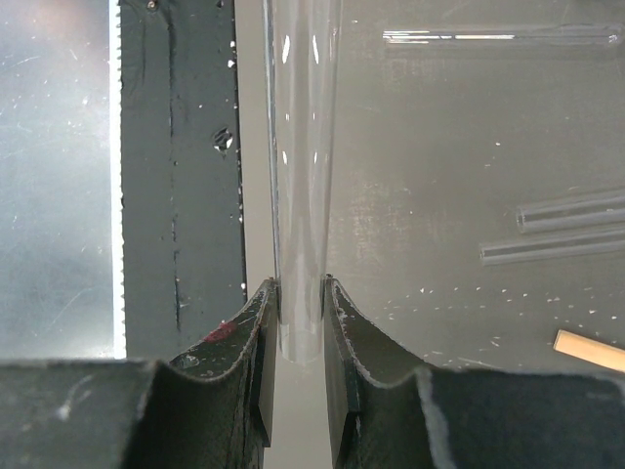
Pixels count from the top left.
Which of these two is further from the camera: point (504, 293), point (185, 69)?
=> My answer is point (185, 69).
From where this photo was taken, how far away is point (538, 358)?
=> Maybe 24.2 centimeters.
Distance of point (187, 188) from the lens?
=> It's roughly 32.0 centimeters from the lens.
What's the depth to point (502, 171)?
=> Somewhere near 25.5 centimeters.
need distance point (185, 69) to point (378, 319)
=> approx 26.4 centimeters
